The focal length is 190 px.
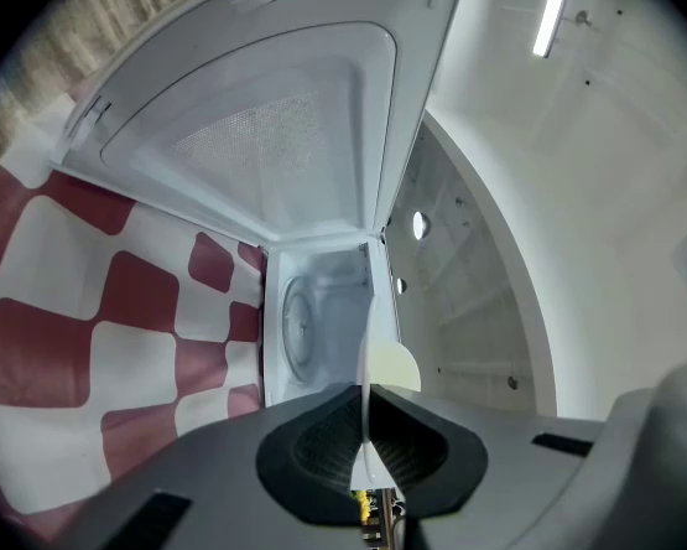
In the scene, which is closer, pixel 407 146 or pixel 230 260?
pixel 407 146

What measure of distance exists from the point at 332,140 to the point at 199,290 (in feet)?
0.761

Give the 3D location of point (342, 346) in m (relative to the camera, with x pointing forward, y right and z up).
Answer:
(0.539, -0.005, -0.215)

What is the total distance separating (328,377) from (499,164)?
256.6 centimetres

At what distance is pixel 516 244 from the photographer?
1083 millimetres

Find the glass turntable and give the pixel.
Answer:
(297, 323)

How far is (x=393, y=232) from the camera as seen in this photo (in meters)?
6.374

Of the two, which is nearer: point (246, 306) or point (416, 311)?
point (246, 306)

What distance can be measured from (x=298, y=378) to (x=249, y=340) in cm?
13.8

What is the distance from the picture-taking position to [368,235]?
36.3cm

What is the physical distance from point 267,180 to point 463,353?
16.645 ft

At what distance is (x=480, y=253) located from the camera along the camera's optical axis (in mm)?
3057

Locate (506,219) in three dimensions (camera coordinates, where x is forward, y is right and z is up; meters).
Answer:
(1.188, 1.308, 0.481)

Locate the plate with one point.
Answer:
[367, 342]

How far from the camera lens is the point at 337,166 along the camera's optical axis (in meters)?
0.167

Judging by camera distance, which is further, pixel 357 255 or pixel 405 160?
pixel 357 255

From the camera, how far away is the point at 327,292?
1.985ft

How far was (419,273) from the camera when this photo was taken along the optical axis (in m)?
5.853

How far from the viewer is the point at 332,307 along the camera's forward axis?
592 millimetres
